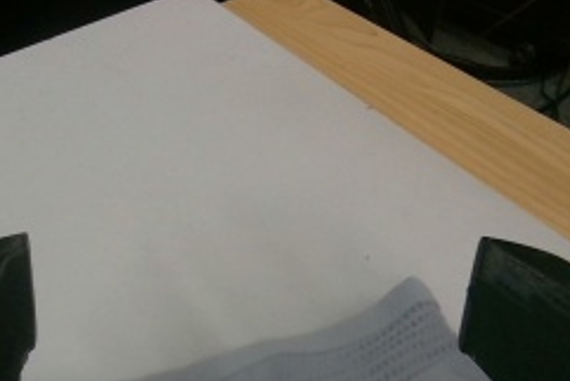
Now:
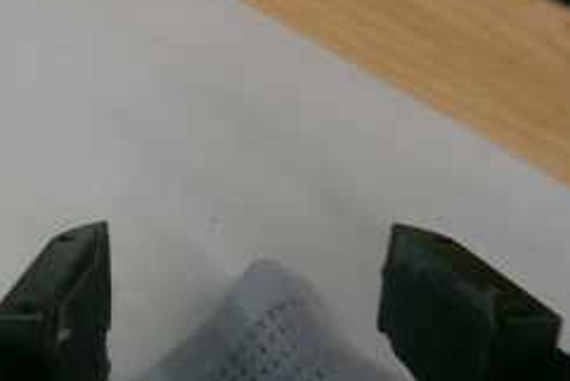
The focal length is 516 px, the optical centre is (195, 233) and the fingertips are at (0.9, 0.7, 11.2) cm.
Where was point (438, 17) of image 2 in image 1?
[545, 162]
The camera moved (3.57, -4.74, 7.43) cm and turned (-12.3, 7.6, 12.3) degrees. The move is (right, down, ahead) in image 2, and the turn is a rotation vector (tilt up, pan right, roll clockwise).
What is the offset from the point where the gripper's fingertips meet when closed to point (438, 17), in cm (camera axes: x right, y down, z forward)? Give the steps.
Same point in image 1: (545, 162)
Lens distortion: small
Without the rotation = (545, 162) rotated by (12.3, -7.6, -12.3) degrees = (438, -12)
Shift in y = -12 − 17 = -29 px
Pixels from centre = -12 − 233 = -245 px
Depth = (focal length × move down − pixels from centre × move ahead) ÷ shift = (516 × (-4.74) − (-245) × 7.43) ÷ (-29) = (-2445.84 − (-1820.35)) ÷ (-29) = -625.49 ÷ (-29) = 21.6 cm
Right of the camera = (x − centre x) × depth ÷ focal length = (438 − 195) × 21.6 ÷ 516 = 10.2 cm
Down from the camera = (y − centre y) × depth ÷ focal length = (17 − 233) × 21.6 ÷ 516 = -9.0 cm
From the fingertips = (right, down, depth) − fingertips = (10.2, -9.0, 21.6) − (0.9, 0.7, 11.2) = (9.3, -9.7, 10.4) cm
Between the fingers? no
